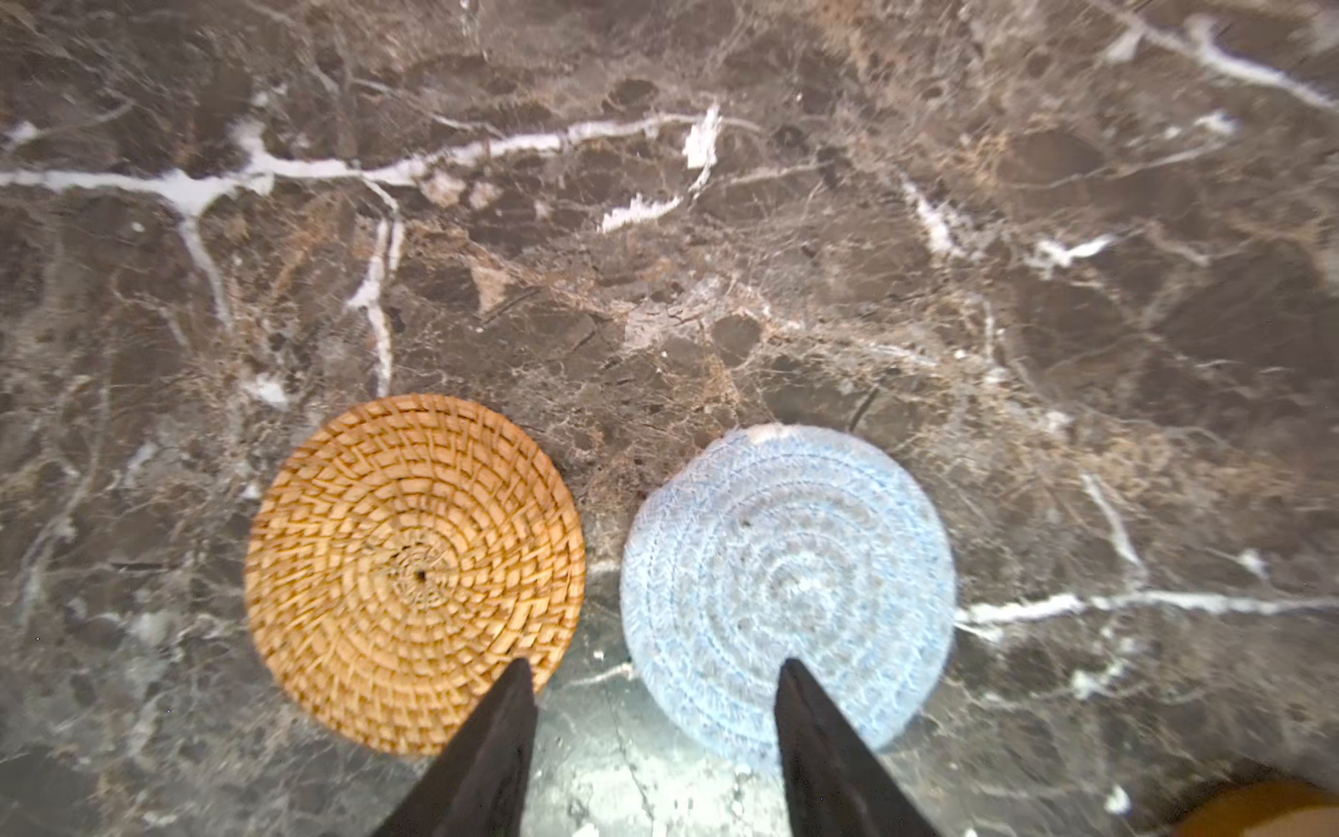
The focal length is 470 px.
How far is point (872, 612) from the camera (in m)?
0.151
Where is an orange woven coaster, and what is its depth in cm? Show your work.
Pixel: (415, 559)
Opposite edges: (265, 660), (559, 477)
Size in the image = √((559 − 265)² + (660 − 477)²) = 346 px
Real size ≈ 10.7 cm
Distance = focal length × real size / size in the image = 470 × 10.7 / 346 = 14.5 cm
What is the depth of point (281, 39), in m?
0.160
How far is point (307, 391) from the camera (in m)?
0.156
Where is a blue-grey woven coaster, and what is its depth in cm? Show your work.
Pixel: (788, 553)
Opposite edges: (624, 630), (950, 556)
Size in the image = √((950 − 624)² + (630 − 556)²) = 334 px
Real size ≈ 10.8 cm
Distance = focal length × real size / size in the image = 470 × 10.8 / 334 = 15.2 cm
